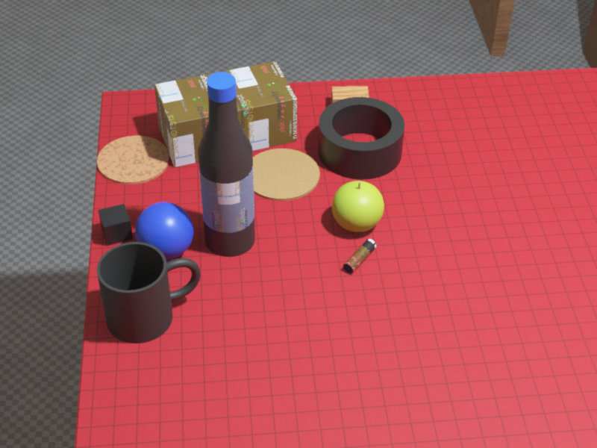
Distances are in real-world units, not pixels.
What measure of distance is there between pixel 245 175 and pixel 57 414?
2.711 feet

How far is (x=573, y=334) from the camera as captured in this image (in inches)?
43.72

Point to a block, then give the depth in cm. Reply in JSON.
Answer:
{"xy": [116, 224], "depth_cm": 118.3}

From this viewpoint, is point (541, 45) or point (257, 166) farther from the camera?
point (541, 45)

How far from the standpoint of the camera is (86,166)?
2220 mm

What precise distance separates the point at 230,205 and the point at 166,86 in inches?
9.91

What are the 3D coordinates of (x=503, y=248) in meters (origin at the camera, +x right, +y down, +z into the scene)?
(0.242, 0.029, 1.204)

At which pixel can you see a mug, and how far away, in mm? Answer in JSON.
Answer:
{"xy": [145, 304], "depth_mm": 1057}

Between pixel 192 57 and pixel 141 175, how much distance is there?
128.1 centimetres

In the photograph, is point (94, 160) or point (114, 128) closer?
point (114, 128)

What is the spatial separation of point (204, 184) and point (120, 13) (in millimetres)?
1653

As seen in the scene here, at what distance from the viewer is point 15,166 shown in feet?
7.283

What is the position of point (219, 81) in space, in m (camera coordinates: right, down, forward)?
(-0.081, -0.147, 1.049)

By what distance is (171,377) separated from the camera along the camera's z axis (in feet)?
3.492

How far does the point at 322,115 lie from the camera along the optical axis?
4.282 feet

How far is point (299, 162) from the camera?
130.6 cm

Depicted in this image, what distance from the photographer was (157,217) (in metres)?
1.143

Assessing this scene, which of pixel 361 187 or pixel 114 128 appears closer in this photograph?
pixel 361 187

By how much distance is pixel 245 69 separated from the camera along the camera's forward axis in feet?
4.386
